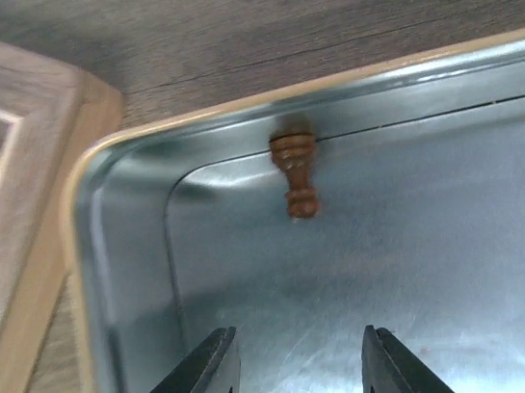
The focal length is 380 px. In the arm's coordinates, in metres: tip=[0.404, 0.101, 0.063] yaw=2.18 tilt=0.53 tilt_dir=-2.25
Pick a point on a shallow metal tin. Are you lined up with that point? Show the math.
Shallow metal tin: pixel (455, 237)
Spot straight below the gripper: (319, 318)
Error right in the image ≈ 0.048 m
Error up in the image ≈ 0.030 m
Image right, in the arm's axes = (cos(yaw), sin(yaw)) = (cos(2.18), sin(2.18)) = (-0.572, 0.820)
Image up, in the arm's axes = (-sin(yaw), cos(yaw)) = (-0.820, -0.572)
Move = error right × image right + error up × image up = 0.048 × (-0.572, 0.820) + 0.030 × (-0.820, -0.572) = (-0.052, 0.022) m
New position = tip + move = (0.404, 0.101) + (-0.052, 0.022) = (0.352, 0.123) m
Length of the move = √((-0.052)² + 0.022²) = 0.056 m
Lined up (within 0.02 m)? 0.056 ≥ 0.02, so no
